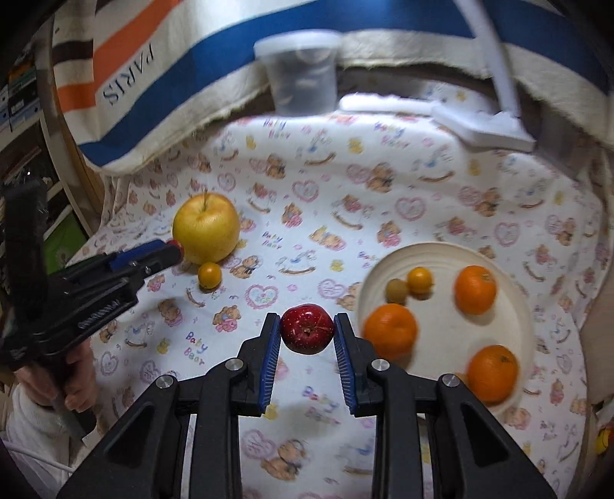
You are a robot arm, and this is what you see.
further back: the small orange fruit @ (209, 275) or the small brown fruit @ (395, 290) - The small orange fruit.
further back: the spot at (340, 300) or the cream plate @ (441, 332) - The spot at (340, 300).
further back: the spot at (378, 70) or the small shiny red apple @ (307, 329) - The spot at (378, 70).
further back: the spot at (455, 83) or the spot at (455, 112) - The spot at (455, 83).
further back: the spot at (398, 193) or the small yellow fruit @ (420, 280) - The spot at (398, 193).
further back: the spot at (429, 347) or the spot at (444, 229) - The spot at (444, 229).
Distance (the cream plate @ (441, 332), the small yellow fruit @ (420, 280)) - 2 inches.
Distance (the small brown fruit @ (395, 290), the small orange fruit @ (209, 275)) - 8 inches.
